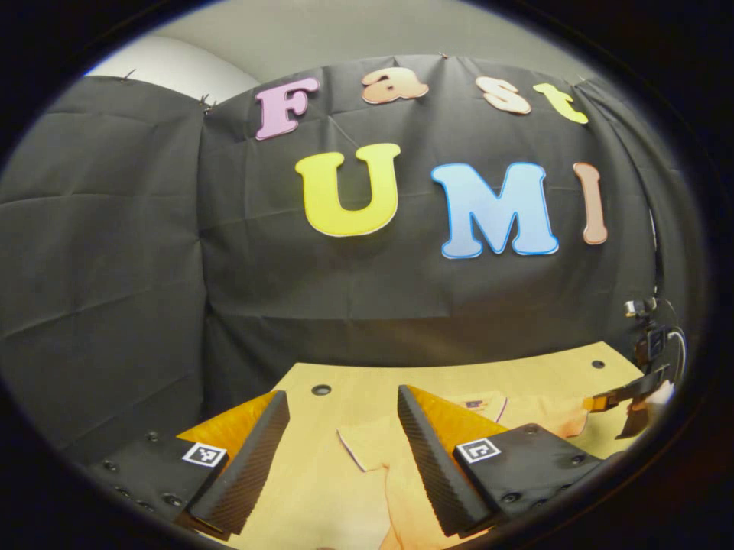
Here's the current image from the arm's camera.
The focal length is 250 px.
depth gap the surface at (141,233) vs the surface at (375,429) (millimeters)	126
camera-to-surface at (449,421) distance (millimeters)	96
measured depth of the surface at (391,173) (millimeters)	773
farther of the surface at (149,210) and the surface at (287,142)	surface at (287,142)
the surface at (319,271) z-depth (millimeters)	819
